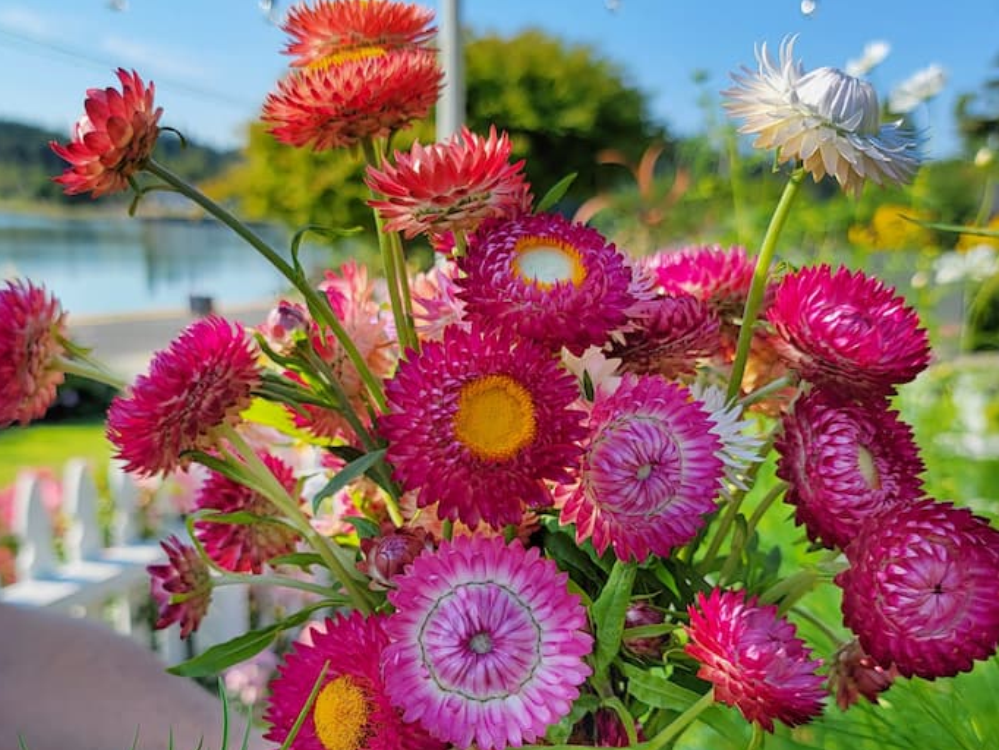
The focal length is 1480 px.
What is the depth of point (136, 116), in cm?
37.7
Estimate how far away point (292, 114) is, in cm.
40.6
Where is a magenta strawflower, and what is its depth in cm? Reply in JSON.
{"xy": [347, 730], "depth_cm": 37.9}
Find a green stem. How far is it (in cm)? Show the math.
Pixel: (759, 279)
Edges: (728, 397), (797, 167)
Apparent size = √((797 - 728)² + (397 - 167)²) = 240 px
True size ≈ 6.4 cm
Depth = focal length × true size / apparent size = 1480 × 6.4 / 240 = 39.5 cm
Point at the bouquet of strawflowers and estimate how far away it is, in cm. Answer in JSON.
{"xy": [532, 459], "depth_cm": 36.3}
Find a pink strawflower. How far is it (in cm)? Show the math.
Pixel: (485, 642)
Edges: (456, 538), (514, 744)
Apparent size = √((514 - 456)² + (744 - 538)²) = 214 px
True size ≈ 5.3 cm
Depth = focal length × true size / apparent size = 1480 × 5.3 / 214 = 36.7 cm
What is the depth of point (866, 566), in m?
0.368
